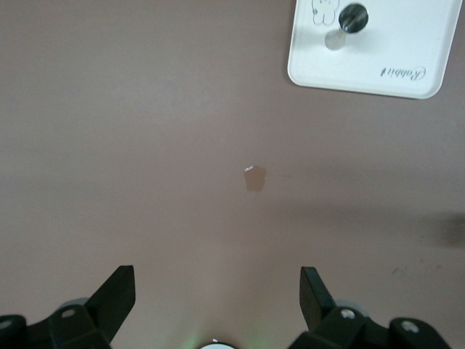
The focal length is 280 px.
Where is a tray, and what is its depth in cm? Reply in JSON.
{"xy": [407, 36], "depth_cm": 55.5}
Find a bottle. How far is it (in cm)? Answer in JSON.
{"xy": [353, 15], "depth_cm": 45.8}
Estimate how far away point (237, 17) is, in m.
0.572
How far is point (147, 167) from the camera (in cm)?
64.5
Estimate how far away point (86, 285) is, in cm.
71.4
